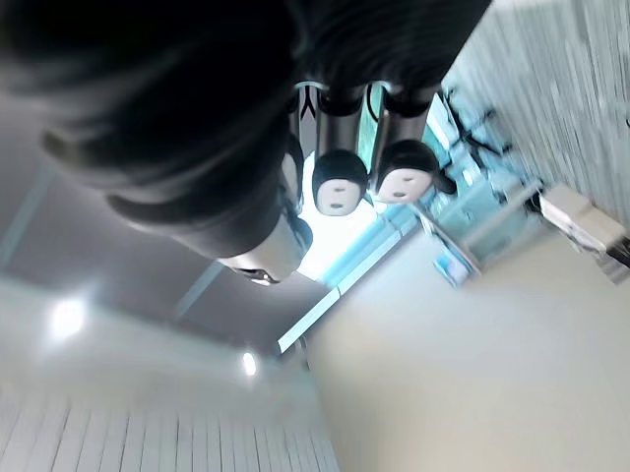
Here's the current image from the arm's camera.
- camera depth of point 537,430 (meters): 1.85
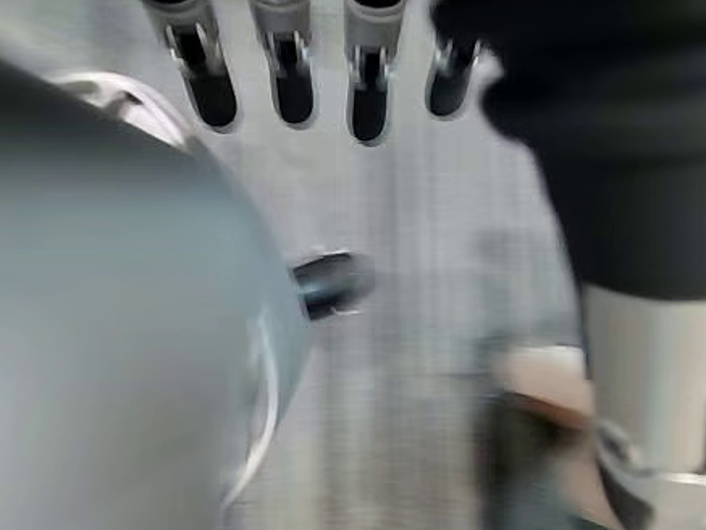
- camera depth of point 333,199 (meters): 0.62
